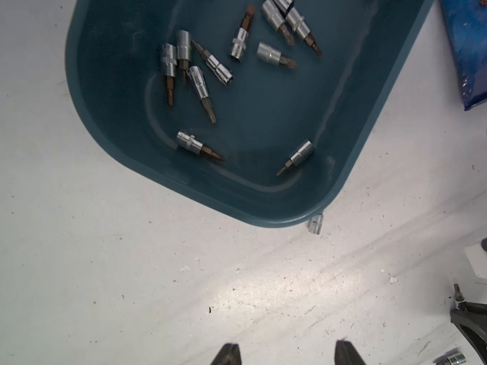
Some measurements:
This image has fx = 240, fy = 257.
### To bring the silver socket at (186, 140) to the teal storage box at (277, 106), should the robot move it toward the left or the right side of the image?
right

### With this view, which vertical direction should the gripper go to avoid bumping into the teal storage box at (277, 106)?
down

